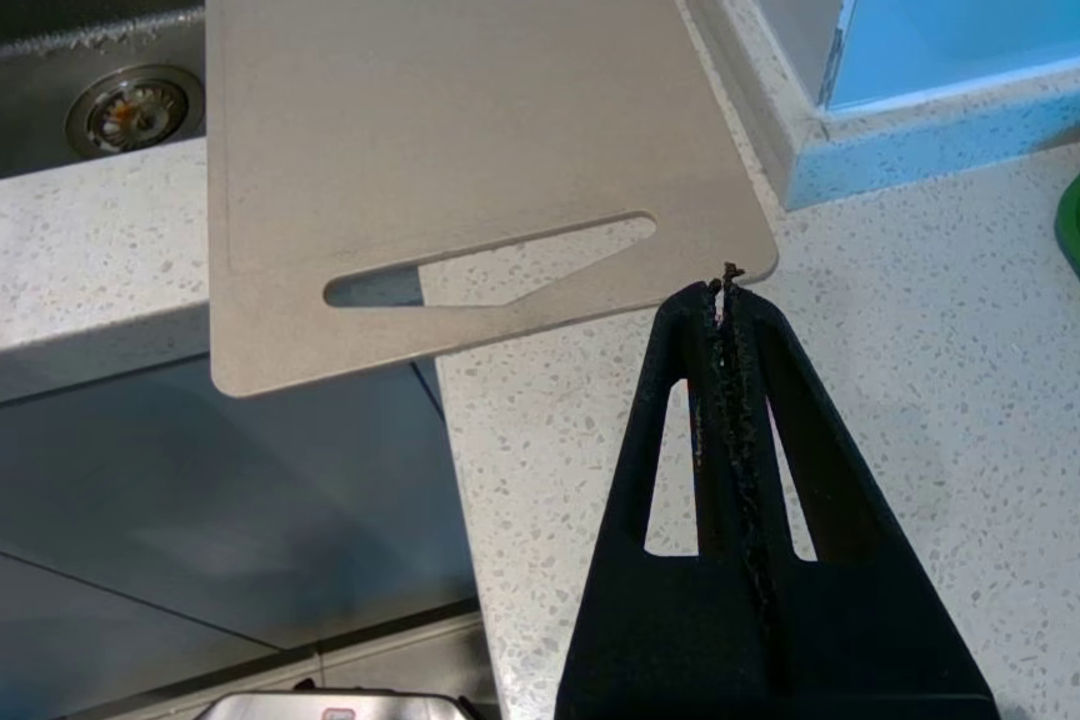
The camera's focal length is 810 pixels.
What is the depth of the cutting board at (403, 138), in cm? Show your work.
Physical size ≈ 25.3 cm
Opposite edges: (209, 141), (727, 133)
Size in the image = √((727 - 209)² + (141 - 133)²) = 518 px
Depth = focal length · physical size / size in the image = 810 · 25.3 / 518 = 39.6 cm
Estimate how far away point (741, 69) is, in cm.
37.8
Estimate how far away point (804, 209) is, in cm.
37.8
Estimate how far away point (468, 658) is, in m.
1.150
